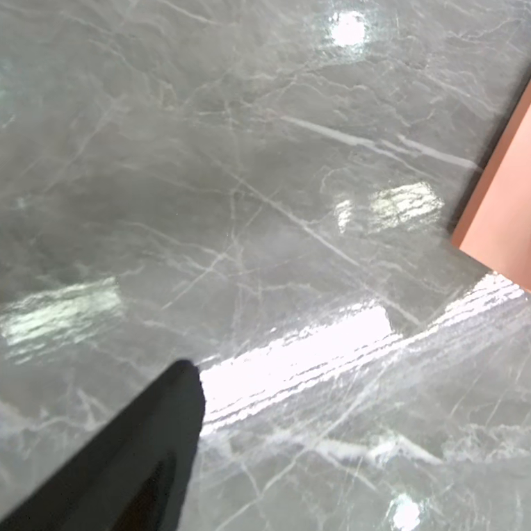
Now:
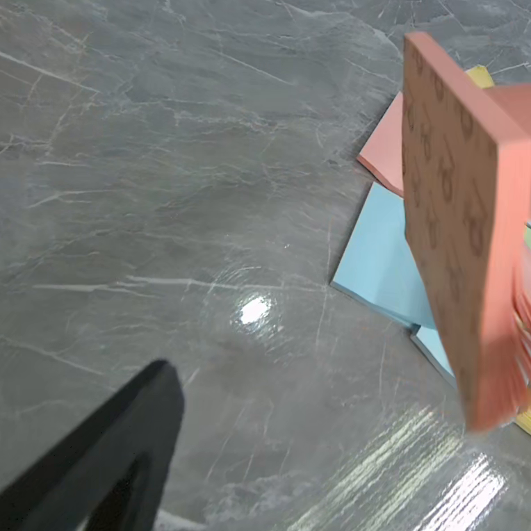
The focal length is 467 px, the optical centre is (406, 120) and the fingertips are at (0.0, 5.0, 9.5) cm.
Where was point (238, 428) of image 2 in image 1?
[492, 367]
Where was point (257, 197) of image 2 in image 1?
out of view
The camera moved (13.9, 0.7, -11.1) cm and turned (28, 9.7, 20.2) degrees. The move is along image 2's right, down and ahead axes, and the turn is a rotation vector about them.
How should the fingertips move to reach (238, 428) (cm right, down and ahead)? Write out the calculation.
Same point in image 1: (492, 367)
Lens distortion: small
Corrected for the turn = (492, 367) rotated by (-28, -9.7, -20.2) degrees = (603, 709)
Parallax in x = 603 - 238 = 365 px
Pixels from centre = 603 - 406 = 197 px
Depth = (focal length * move right - pixels from centre * move ahead) / parallax = (467 * 13.9 - 197 * (-11.1)) / 365 = (6491.3 - (-2186.7)) / 365 = 8678 / 365 = 23.8 cm
Right of the camera ~ -8.5 cm
Down from the camera ~ 14.7 cm
From the fingertips = (right, down, depth) - fingertips = (-8.5, 14.7, 23.8) - (0.0, 5.0, 9.5) = (-8.5, 9.7, 14.3) cm
Between the fingers? no
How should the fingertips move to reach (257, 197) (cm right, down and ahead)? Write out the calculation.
Same point in image 1: out of view, so can't triangulate
Depth ~ 30.8 cm
Right of the camera ~ -9.8 cm
Down from the camera ~ 4.8 cm
From the fingertips = (right, down, depth) - fingertips = (-9.8, 4.8, 30.8) - (0.0, 5.0, 9.5) = (-9.8, -0.2, 21.3) cm
Between the fingers? no
